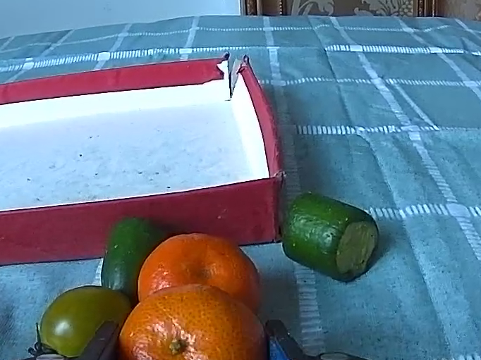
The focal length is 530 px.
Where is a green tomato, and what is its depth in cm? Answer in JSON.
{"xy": [73, 318], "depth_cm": 17.3}
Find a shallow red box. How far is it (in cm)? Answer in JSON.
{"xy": [18, 172], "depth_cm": 32.3}
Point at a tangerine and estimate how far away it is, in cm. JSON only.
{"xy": [190, 346], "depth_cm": 11.6}
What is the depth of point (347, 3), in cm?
88.0
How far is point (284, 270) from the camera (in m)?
0.226
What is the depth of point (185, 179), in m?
0.300
